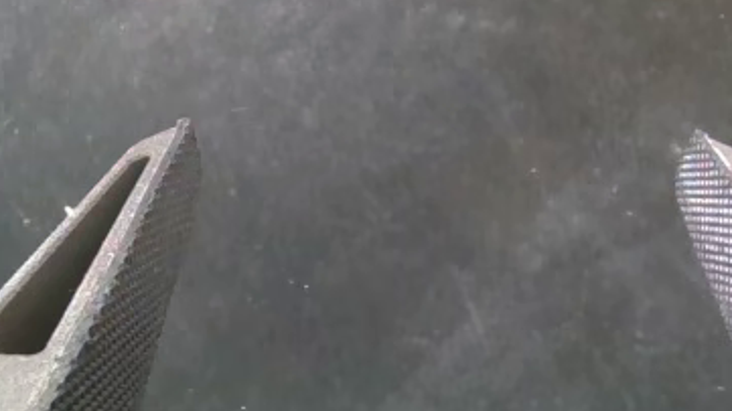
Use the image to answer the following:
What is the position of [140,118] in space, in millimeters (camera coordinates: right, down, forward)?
(-94, -37, 278)

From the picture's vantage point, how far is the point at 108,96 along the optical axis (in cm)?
28.4

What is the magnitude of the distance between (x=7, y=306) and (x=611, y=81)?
0.735 feet

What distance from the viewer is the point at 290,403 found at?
0.793 ft

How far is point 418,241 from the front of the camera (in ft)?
0.815

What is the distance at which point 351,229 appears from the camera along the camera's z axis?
253 millimetres

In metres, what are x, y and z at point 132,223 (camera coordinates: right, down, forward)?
(-0.036, 0.003, 0.102)

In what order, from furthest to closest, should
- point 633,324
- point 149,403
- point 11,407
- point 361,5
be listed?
point 361,5
point 149,403
point 633,324
point 11,407

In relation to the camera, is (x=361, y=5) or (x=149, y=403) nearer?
(x=149, y=403)

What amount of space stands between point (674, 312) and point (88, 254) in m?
0.199

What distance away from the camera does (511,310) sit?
9.32 inches

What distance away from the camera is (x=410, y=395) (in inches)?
9.29

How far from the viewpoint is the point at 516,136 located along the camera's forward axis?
0.824 ft

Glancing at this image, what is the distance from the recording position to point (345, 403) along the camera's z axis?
0.239 m

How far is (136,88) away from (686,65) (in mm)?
224

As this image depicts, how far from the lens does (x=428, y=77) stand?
0.262 metres

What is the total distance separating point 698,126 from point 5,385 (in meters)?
0.239

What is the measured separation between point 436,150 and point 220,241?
9.2cm

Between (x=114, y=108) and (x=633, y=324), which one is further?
(x=114, y=108)

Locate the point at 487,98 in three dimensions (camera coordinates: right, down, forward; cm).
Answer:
(4.8, -4.2, 25.7)

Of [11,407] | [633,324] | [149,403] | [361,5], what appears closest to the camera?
[11,407]

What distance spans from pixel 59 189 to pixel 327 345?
0.131 m

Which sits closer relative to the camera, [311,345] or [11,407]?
[11,407]
